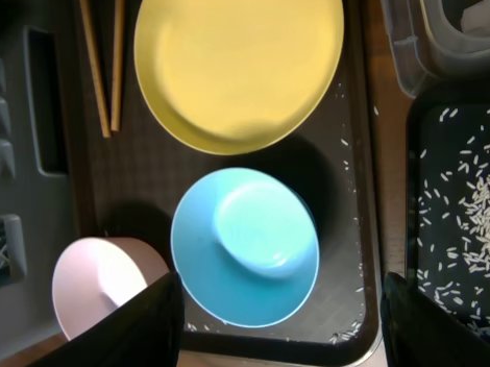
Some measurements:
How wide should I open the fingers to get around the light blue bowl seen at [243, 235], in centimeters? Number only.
12.0
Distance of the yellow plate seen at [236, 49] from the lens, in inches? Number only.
11.1
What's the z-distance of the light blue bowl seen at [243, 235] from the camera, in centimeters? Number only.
29.5
